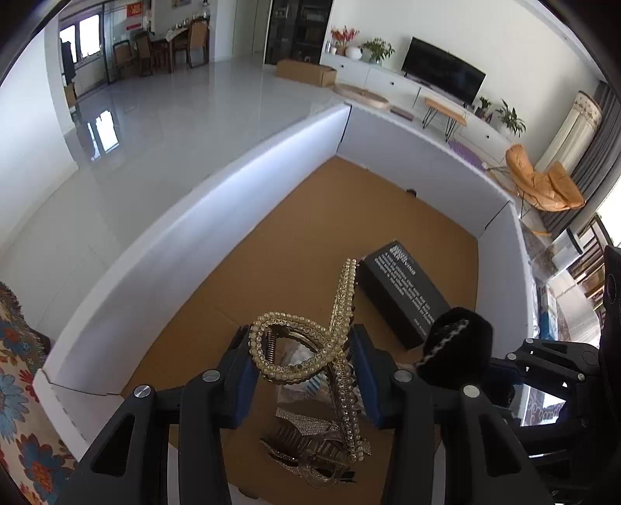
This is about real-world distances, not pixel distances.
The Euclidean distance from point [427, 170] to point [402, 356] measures 285 mm.
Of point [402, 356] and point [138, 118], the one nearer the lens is point [402, 356].
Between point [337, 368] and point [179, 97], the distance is 2891 mm.
